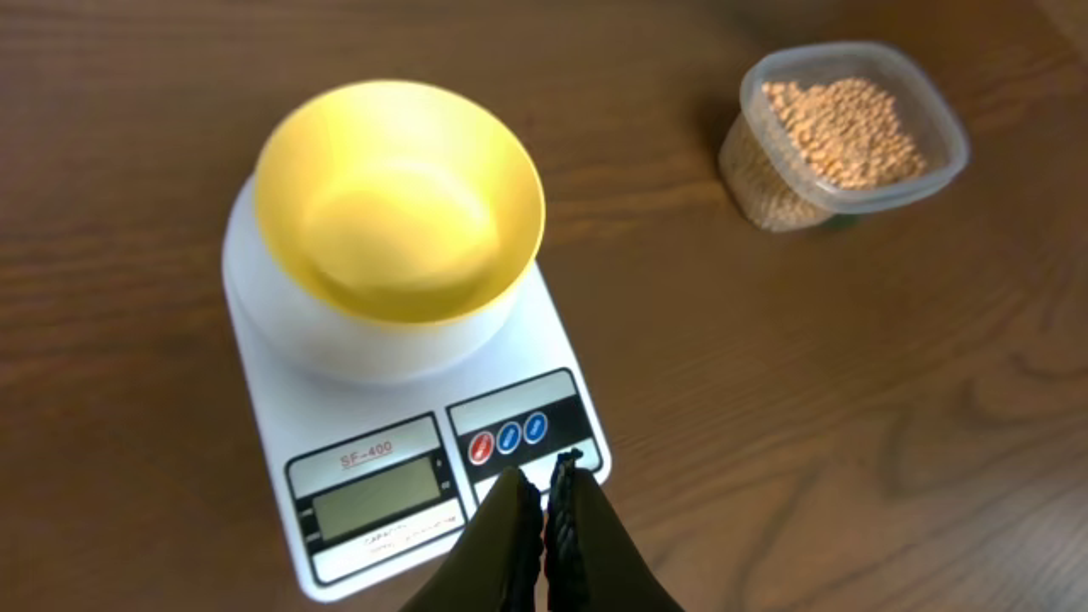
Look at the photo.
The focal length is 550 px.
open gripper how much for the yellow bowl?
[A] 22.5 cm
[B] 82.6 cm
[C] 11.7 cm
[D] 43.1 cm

C

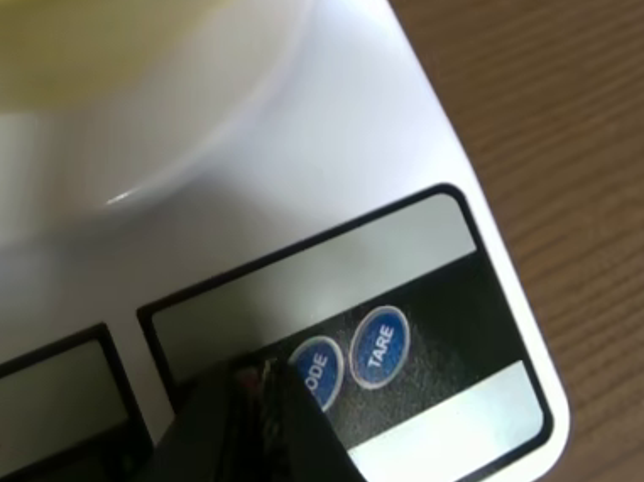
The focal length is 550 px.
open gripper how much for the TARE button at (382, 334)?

1.1 cm

